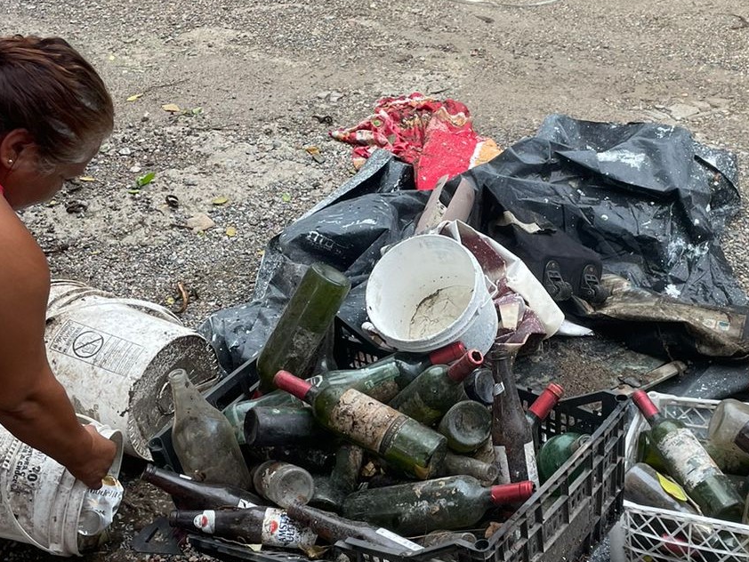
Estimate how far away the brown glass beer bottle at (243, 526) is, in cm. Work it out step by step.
Endpoints: (170, 513), (316, 541)
Real size ≈ 37.6 cm
Size in the image = √((316 - 170)² + (541 - 513)²) = 149 px
Focal length ≈ 980 px
Distance = focal length · real size / size in the image = 980 · 37.6 / 149 = 247.3 cm
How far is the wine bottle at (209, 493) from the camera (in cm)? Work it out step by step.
Endpoints: (142, 472), (264, 507)
Real size ≈ 33.6 cm
Size in the image = √((264 - 142)² + (507 - 472)²) = 127 px
Distance = focal length · real size / size in the image = 980 · 33.6 / 127 = 259.3 cm
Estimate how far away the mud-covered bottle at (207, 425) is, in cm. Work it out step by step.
Endpoints: (177, 369), (222, 486)
Real size ≈ 34.7 cm
Size in the image = √((222 - 177)² + (486 - 369)²) = 125 px
Distance = focal length · real size / size in the image = 980 · 34.7 / 125 = 272.0 cm
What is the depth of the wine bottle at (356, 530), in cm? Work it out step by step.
Endpoints: (285, 509), (421, 550)
Real size ≈ 35.6 cm
Size in the image = √((421 - 285)² + (550 - 509)²) = 142 px
Distance = focal length · real size / size in the image = 980 · 35.6 / 142 = 245.7 cm
